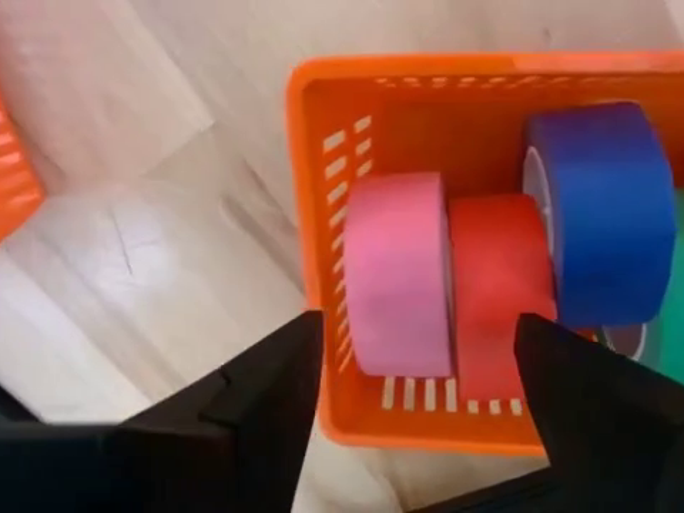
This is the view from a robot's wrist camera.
Shove the blue roll at <600, 207> toward the red roll at <496, 291>: does it go right or left in this picture?
Left
Which direction, right or left as seen by the camera, moves the blue roll at <600, 207> horizontally farther from the red roll at <496, 291>?
Right
